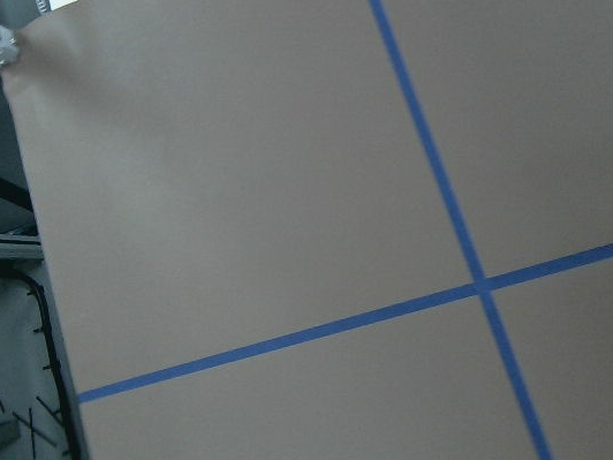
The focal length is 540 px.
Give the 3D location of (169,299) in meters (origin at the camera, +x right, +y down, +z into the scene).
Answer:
(-0.129, 0.065, 0.504)

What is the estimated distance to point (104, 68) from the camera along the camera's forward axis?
539 millimetres

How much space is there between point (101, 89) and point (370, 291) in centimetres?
33.8

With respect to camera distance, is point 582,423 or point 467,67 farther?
point 467,67

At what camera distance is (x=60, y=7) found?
0.559 metres

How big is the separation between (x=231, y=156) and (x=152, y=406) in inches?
9.66

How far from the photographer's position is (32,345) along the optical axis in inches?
52.97

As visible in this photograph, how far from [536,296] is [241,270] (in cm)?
24.6

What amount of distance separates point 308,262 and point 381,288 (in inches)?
2.66

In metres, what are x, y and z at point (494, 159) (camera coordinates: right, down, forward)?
(0.150, -0.056, 0.430)

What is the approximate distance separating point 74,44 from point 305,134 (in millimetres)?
277

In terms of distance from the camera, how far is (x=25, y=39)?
1.870ft

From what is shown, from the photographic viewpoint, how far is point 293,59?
0.483 metres

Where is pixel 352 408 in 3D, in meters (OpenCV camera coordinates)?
(0.038, 0.149, 0.451)

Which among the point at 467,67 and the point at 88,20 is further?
the point at 88,20

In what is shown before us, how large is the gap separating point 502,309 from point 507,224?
67 mm

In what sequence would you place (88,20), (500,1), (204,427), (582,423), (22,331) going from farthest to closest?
1. (22,331)
2. (88,20)
3. (204,427)
4. (500,1)
5. (582,423)

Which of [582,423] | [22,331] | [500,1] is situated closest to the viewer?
[582,423]

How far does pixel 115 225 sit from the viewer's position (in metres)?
0.525

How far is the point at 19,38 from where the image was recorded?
0.573 meters

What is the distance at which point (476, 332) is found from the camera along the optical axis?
428 mm

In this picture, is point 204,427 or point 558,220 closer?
point 558,220

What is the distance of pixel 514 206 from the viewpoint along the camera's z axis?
42.5 centimetres
